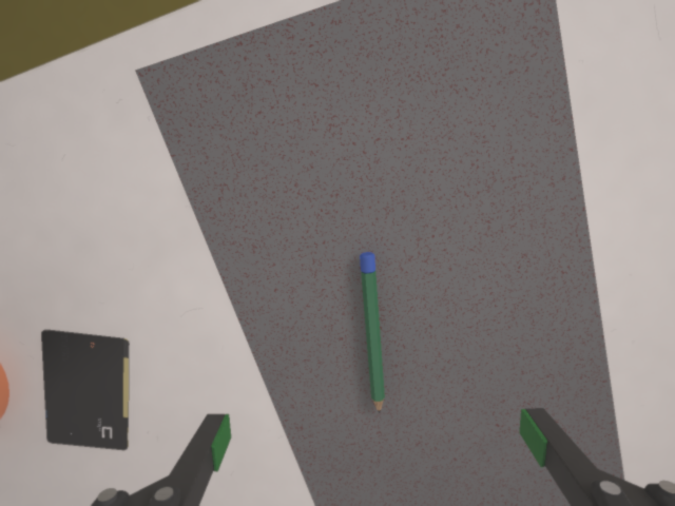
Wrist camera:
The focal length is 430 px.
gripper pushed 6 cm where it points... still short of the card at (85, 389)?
Yes
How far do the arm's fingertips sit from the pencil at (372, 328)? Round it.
12 cm
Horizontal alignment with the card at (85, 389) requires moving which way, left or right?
Left
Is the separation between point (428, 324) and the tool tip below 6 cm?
No
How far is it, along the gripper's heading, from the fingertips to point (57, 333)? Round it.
11 cm
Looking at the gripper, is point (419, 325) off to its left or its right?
Right
